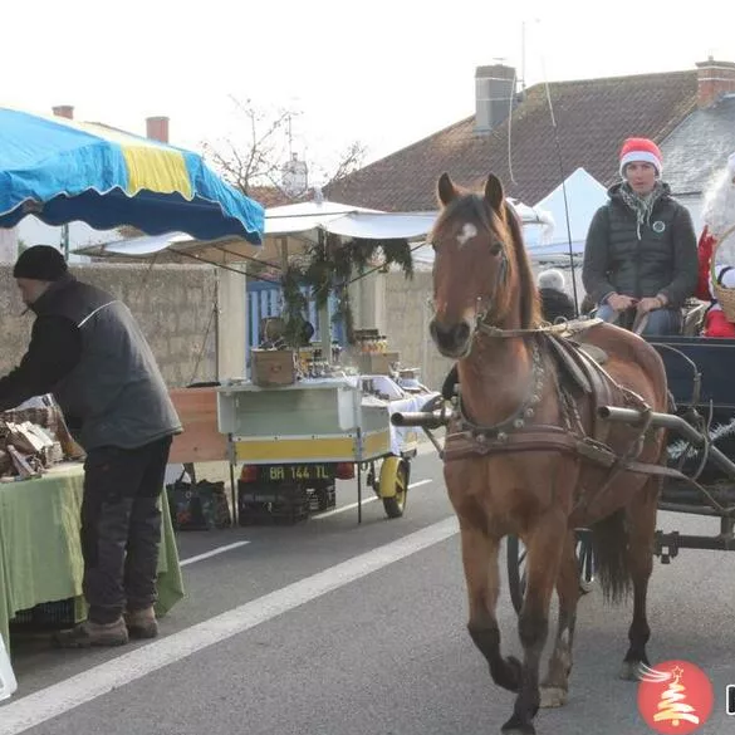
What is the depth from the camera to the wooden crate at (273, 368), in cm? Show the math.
Opposite edges: (250, 368), (296, 369)
True size across the line of sight ≈ 35.6 cm
Apparent size = √((296 − 250)² + (369 − 368)²) = 46 px
Focal length ≈ 1400 px
Distance from the camera = focal length × true size ÷ apparent size = 1400 × 35.6 ÷ 46 = 1083.5 cm
